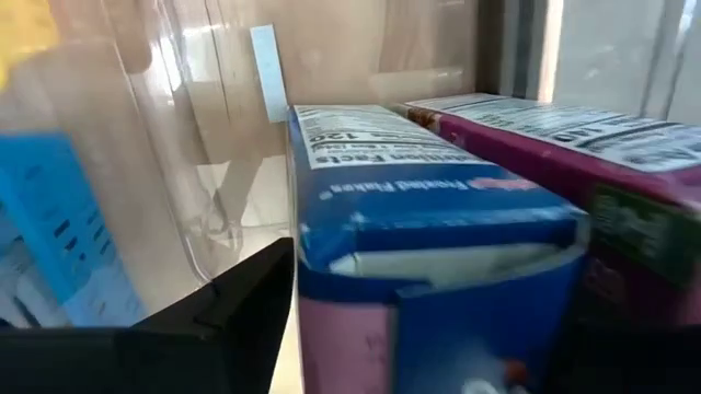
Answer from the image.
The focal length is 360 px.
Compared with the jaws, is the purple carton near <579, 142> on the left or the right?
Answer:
Should be right.
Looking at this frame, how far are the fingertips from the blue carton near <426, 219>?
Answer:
Around 5.9 centimetres, I'd say.
